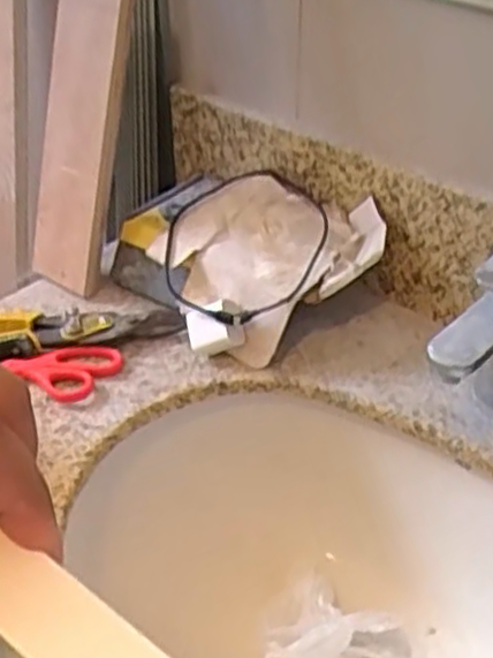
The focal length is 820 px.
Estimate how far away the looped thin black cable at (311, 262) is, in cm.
78.3
